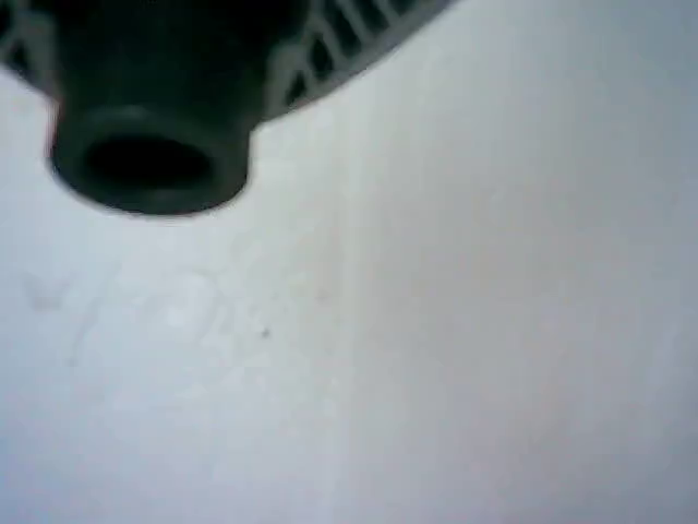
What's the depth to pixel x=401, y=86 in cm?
30.1
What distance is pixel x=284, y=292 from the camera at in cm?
27.3
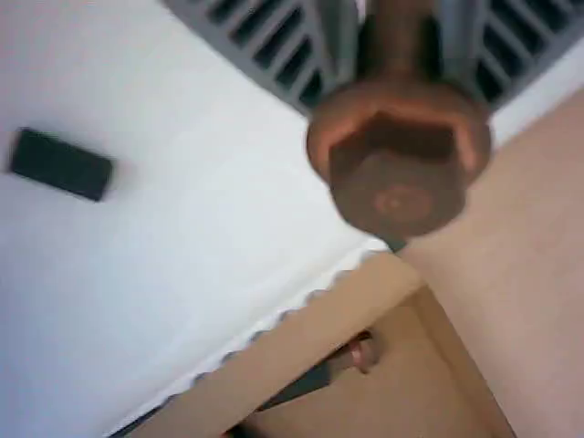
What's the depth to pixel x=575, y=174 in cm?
31.1
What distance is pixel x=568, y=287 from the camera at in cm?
29.4
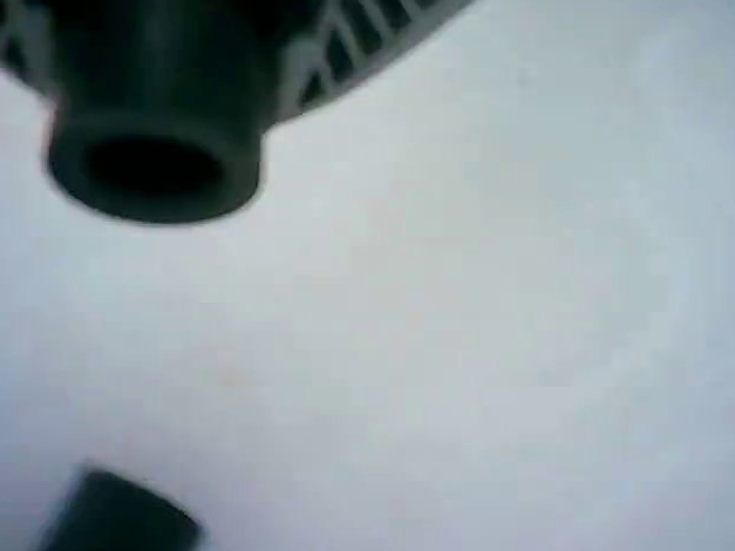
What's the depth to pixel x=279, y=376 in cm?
22.9
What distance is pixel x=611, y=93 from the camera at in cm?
19.7
